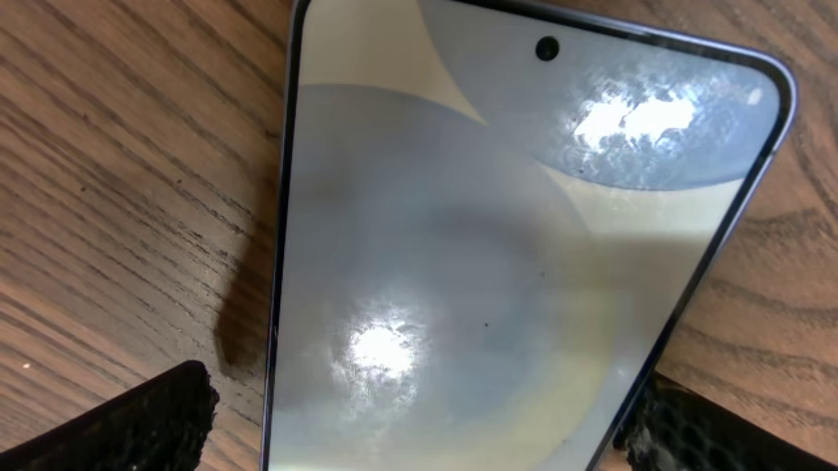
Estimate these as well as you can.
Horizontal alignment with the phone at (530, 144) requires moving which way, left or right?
It's right for the phone at (530, 144).
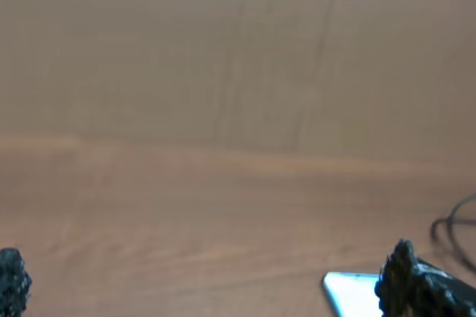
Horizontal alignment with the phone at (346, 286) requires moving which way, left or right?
It's right for the phone at (346, 286).
